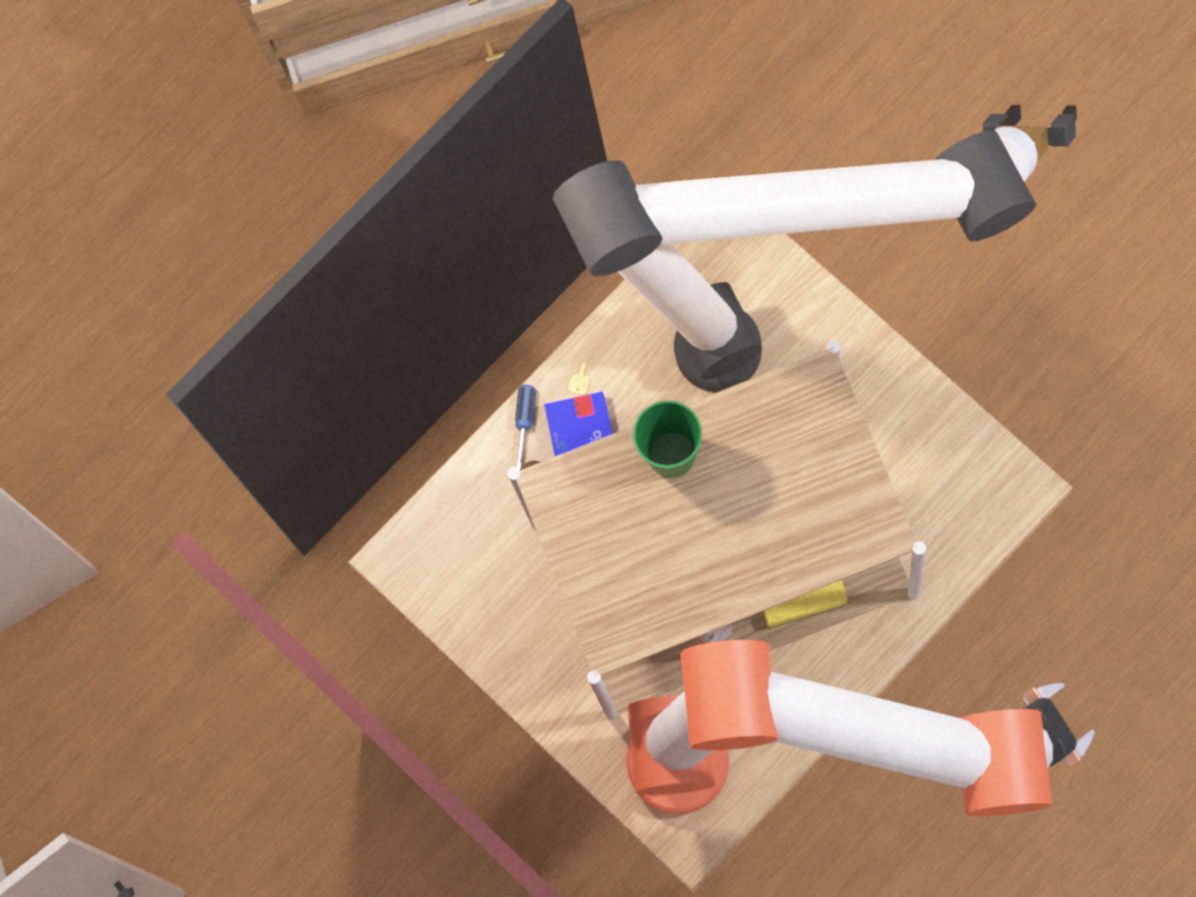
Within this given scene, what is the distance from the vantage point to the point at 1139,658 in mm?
4776

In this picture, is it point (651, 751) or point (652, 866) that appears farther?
point (652, 866)

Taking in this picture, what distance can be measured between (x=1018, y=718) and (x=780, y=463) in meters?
0.443

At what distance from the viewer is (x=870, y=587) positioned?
3965mm

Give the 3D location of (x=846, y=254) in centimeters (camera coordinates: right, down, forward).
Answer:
(39.5, -30.8, 495.9)

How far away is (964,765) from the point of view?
3.473 m

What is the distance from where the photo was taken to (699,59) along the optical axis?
5.053 meters

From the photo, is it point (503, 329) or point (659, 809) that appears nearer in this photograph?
point (659, 809)

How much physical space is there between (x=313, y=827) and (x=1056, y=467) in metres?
1.279

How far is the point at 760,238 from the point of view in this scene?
4.090 meters

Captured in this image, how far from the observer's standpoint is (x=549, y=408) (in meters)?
4.029

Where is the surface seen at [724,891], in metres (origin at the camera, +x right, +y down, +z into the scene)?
(0.191, 0.673, 4.742)

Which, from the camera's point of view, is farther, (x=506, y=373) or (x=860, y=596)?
(x=506, y=373)

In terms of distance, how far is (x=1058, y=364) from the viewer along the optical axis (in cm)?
489.2

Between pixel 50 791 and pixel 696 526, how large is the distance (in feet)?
5.133

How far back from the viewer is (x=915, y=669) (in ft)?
15.742

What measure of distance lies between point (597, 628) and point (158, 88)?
1.784 metres
